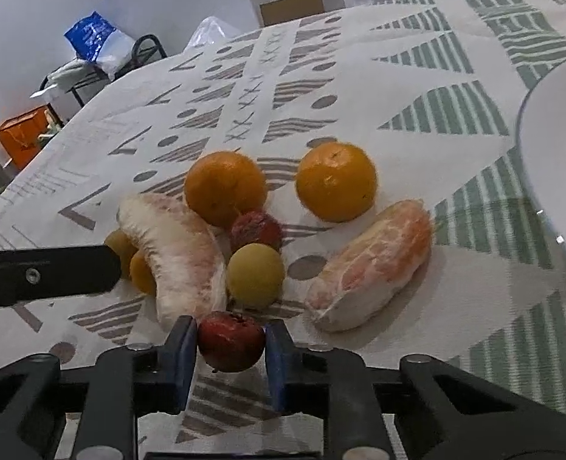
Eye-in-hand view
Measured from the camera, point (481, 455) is 5.6 centimeters away.
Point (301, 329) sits 17.1 centimeters from the camera.
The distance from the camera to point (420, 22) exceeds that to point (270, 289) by 16.9 centimeters.
